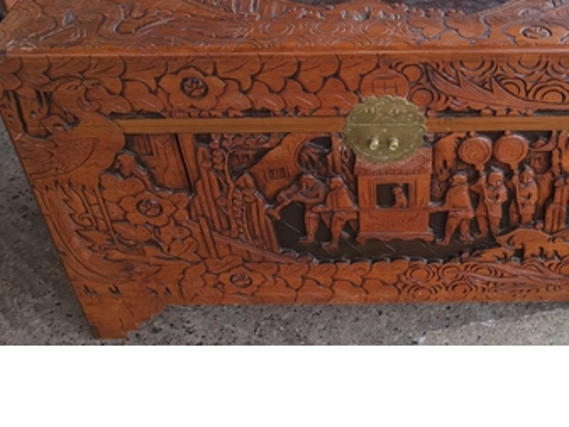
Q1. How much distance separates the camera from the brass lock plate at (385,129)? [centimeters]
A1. 134.0

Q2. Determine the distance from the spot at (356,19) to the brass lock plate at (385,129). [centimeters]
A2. 14.7

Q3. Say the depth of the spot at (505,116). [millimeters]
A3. 1334

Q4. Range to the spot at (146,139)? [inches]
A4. 53.5

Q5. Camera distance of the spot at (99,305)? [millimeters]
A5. 1517

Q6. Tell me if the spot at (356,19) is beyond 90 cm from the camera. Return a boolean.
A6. True

